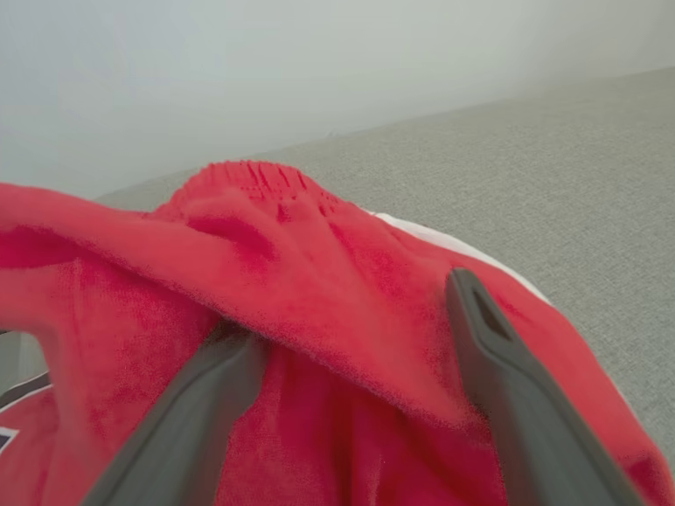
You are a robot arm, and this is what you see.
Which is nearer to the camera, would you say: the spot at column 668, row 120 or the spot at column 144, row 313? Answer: the spot at column 144, row 313
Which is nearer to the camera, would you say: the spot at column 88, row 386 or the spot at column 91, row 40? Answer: the spot at column 88, row 386
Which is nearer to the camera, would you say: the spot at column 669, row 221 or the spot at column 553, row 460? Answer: the spot at column 553, row 460
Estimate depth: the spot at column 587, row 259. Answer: 30 centimeters
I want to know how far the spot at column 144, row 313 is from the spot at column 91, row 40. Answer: 57 centimeters
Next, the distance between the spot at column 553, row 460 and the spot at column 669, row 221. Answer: 35 centimeters
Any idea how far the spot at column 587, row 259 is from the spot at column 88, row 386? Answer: 31 centimeters
